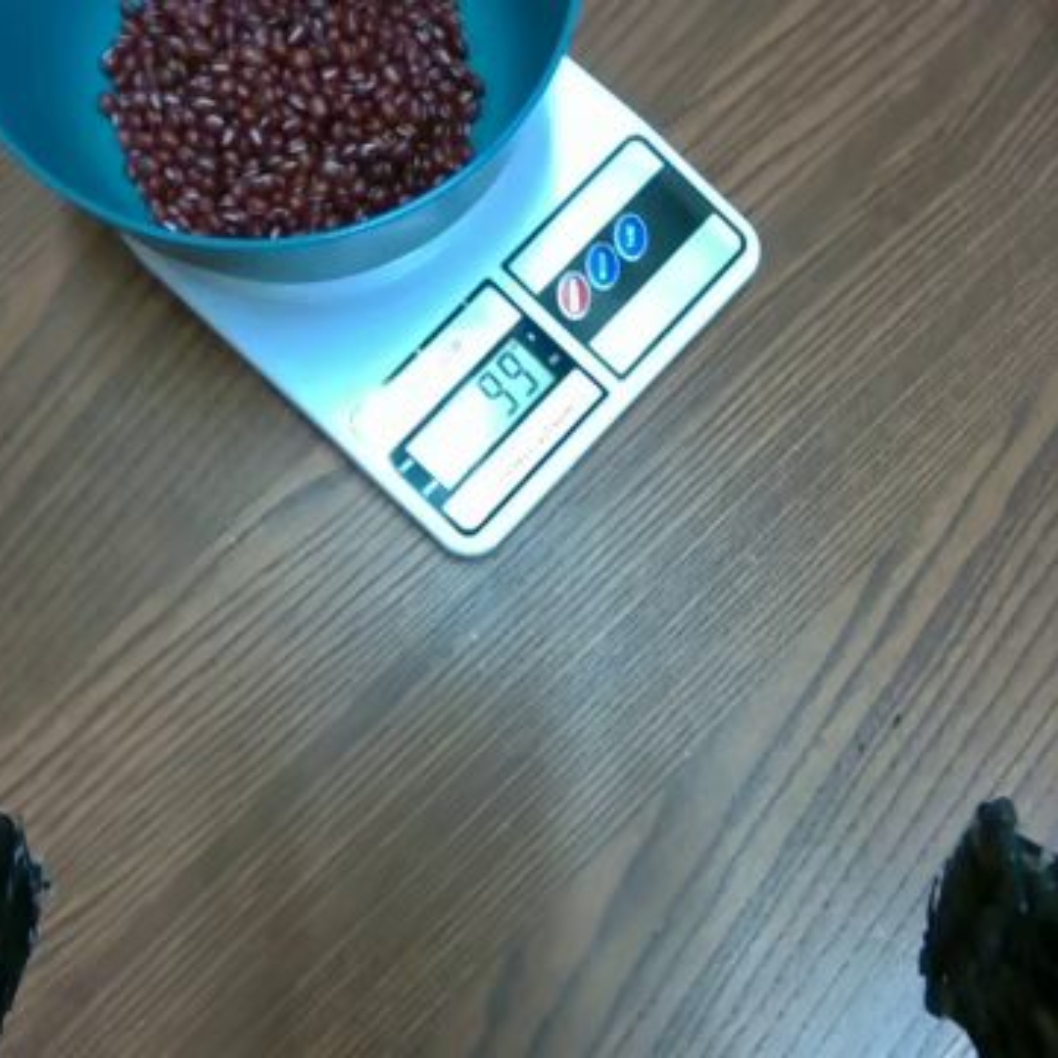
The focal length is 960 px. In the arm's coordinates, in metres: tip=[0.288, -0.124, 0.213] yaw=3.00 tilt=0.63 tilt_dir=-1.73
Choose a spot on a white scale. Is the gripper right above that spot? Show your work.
White scale: at (468, 357)
Spot straight below the gripper: (492, 754)
Gap right in the image: about -0.008 m
Gap up in the image: about 0.128 m
Image right, in the arm's axes = (cos(yaw), sin(yaw)) = (cos(3.00), sin(3.00)) = (-0.990, 0.141)
Image up, in the arm's axes = (-sin(yaw), cos(yaw)) = (-0.141, -0.990)
Move = gap right * image right + gap up * image up = -0.008 * (-0.990, 0.141) + 0.128 * (-0.141, -0.990) = (-0.010, -0.128) m
New position = tip + move = (0.288, -0.124) + (-0.010, -0.128) = (0.278, -0.252) m
Length of the move = sqrt((-0.010)^2 + (-0.128)^2) = 0.128 m
Lined up (within 0.02 m)? 0.128 >= 0.02, so no
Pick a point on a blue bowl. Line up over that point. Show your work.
Blue bowl: at (30, 45)
Spot straight below the gripper: (492, 754)
Gap right in the image: about -0.132 m
Gap up in the image: about 0.198 m
Image right, in the arm's axes = (cos(yaw), sin(yaw)) = (cos(3.00), sin(3.00)) = (-0.990, 0.141)
Image up, in the arm's axes = (-sin(yaw), cos(yaw)) = (-0.141, -0.990)
Move = gap right * image right + gap up * image up = -0.132 * (-0.990, 0.141) + 0.198 * (-0.141, -0.990) = (0.103, -0.215) m
New position = tip + move = (0.288, -0.124) + (0.103, -0.215) = (0.391, -0.339) m
Length of the move = sqrt(0.103^2 + (-0.215)^2) = 0.238 m
Lined up before moving (within 0.02 m)? 0.238 >= 0.02, so no
